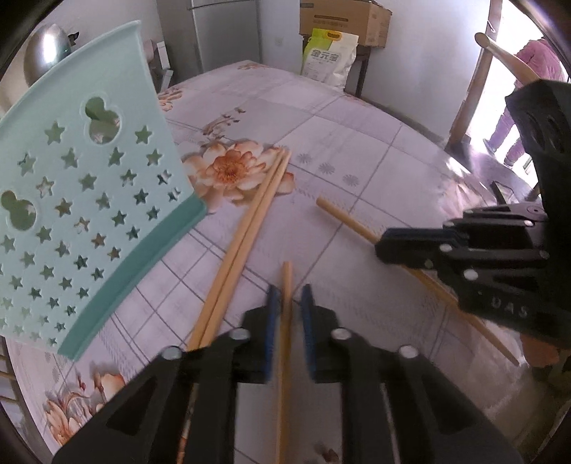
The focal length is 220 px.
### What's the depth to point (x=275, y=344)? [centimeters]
Approximately 11.4 cm.

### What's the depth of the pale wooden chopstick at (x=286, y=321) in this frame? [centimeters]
It's roughly 11.9 cm from the lens.

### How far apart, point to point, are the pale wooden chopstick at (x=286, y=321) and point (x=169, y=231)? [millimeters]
Roughly 98 mm.

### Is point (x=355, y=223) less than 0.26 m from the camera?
Yes

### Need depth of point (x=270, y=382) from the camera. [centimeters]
It's roughly 10.2 cm from the lens.

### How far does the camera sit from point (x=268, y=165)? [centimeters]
18.6 cm from the camera.

